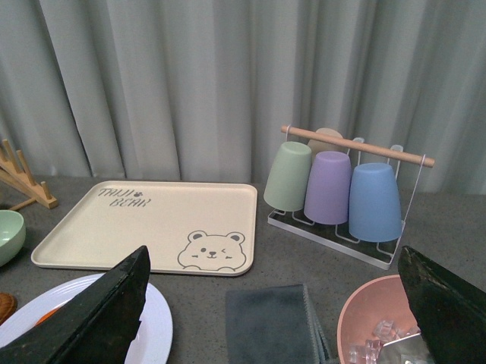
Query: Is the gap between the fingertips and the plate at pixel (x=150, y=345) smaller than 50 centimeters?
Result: Yes.
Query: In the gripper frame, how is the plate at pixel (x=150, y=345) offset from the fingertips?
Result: Left: 12.0 centimeters, down: 28.0 centimeters, forward: 14.1 centimeters.
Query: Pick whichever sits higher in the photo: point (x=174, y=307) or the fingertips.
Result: The fingertips.
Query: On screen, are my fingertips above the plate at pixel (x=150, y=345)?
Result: Yes.
